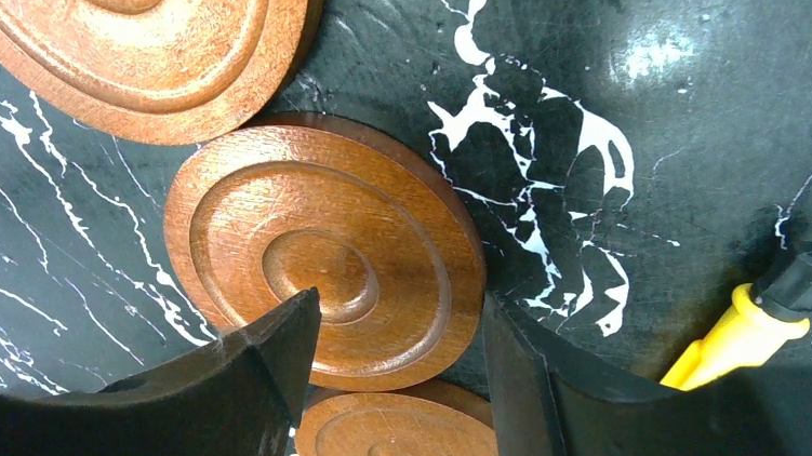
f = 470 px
Gust hitting the yellow-handled screwdriver at (x=766, y=318) on its centre-facing side: would it move left or right in the photo? -> right
Would a small pan to the right move the yellow-handled screwdriver at (x=766, y=318) closer to the edge of the picture? -> no
